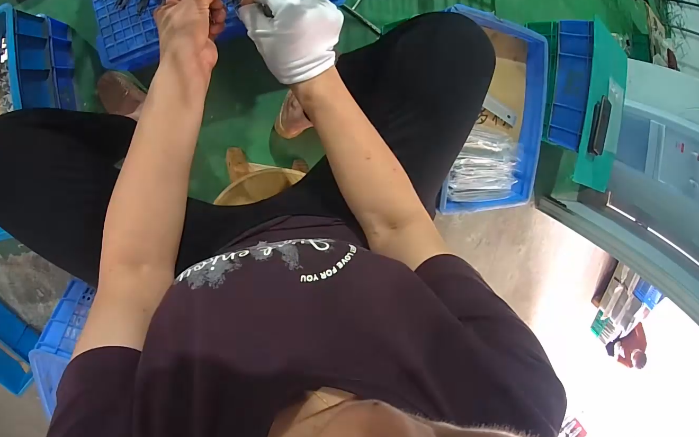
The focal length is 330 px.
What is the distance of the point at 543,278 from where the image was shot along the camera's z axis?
1.597m

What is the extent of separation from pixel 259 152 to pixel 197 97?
0.464m

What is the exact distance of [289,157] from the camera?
77.1 cm

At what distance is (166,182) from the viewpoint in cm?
26.8

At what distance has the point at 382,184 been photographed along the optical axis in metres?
0.357

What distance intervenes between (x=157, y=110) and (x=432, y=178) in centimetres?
35.0

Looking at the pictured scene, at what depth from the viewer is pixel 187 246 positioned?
35.6 cm

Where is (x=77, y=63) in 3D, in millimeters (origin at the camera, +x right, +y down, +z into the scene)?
(-596, -367, 485)

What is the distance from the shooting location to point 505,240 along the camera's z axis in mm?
1236

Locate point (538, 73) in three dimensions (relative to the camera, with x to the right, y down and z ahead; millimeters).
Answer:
(460, -327, 616)

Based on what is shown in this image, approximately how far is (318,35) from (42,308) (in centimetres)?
112.8

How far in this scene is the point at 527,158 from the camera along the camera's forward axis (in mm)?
700

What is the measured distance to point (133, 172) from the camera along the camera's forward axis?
0.817 ft

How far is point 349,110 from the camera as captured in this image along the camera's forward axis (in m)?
0.343

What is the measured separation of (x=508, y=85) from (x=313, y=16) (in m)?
0.645

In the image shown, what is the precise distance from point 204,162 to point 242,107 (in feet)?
0.522

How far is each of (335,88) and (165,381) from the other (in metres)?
0.316

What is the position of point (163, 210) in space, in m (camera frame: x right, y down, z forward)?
(-0.174, -0.007, 0.272)
